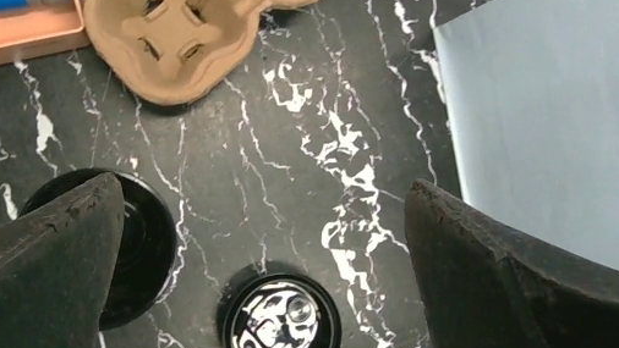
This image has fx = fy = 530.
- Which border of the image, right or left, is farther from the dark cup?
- right
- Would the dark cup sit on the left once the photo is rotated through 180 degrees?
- no
